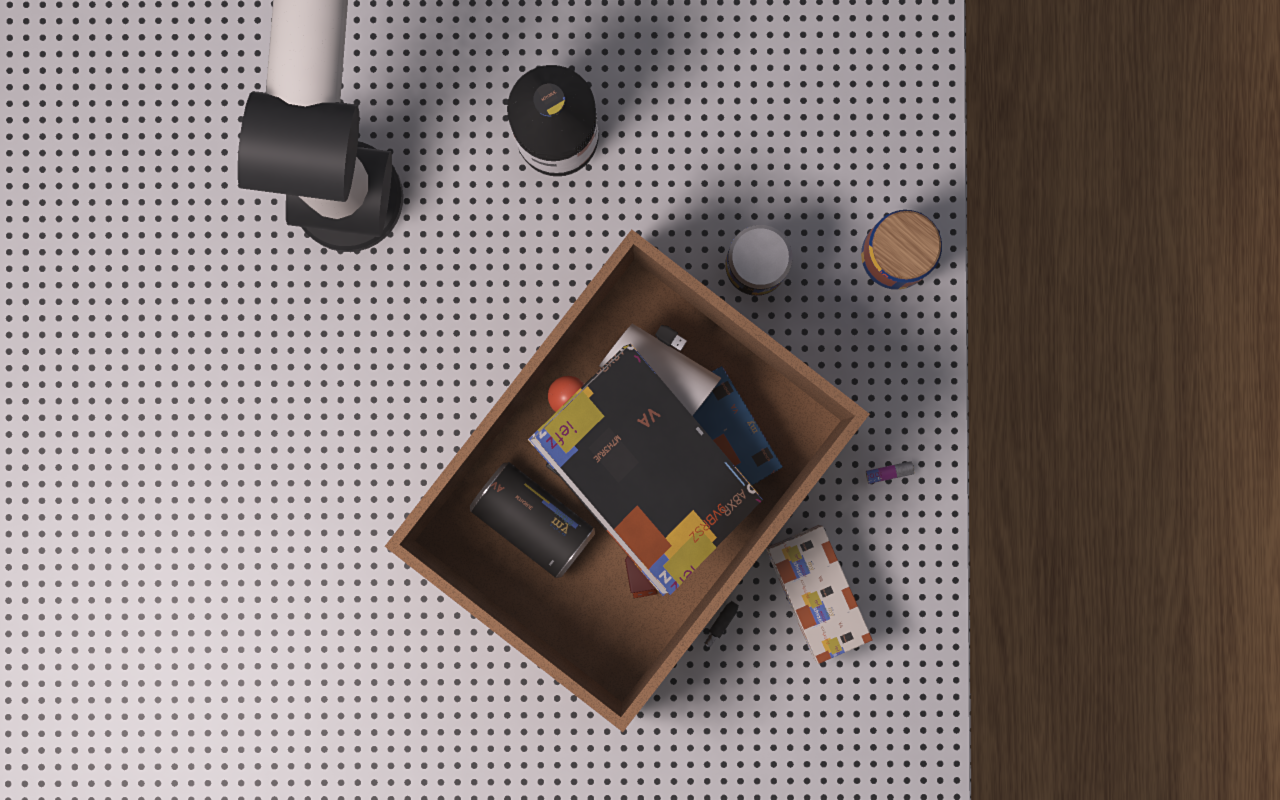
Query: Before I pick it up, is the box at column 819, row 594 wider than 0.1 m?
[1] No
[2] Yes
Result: [1] No
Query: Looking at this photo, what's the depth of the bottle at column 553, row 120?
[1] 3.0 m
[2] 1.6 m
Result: [1] 3.0 m
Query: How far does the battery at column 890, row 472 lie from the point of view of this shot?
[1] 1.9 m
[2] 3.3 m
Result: [2] 3.3 m
